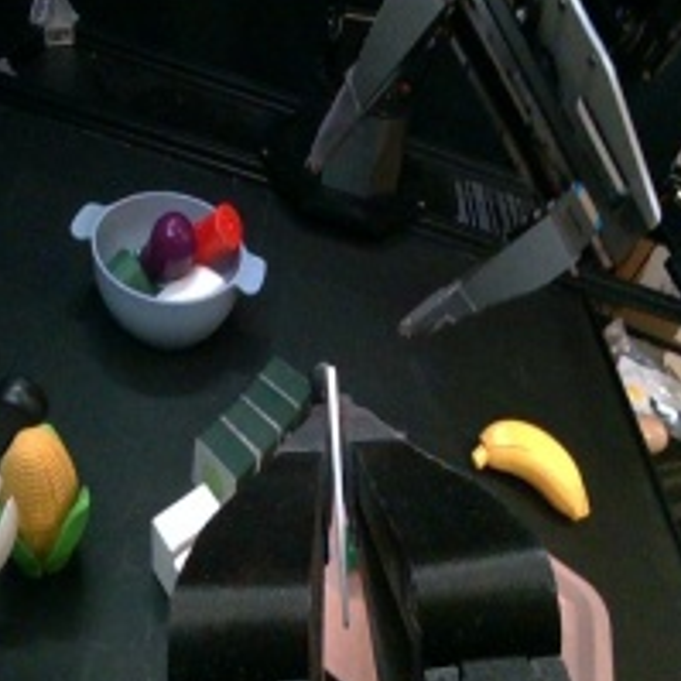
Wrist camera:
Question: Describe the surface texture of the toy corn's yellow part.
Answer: Bumpy, with rows of kernels

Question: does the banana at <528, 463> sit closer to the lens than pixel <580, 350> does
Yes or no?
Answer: Yes.

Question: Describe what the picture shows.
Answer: A gripper holds a knife-like object above a dark table with toy food, including a banana, a corn cob and a bowl of colourful pieces, while other robot parts are visible in the background.

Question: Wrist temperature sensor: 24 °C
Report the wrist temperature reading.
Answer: The wrist temperature reading is 24 °C.

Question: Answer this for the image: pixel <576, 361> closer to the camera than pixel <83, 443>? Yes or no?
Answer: No.

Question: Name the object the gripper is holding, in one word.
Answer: Knife

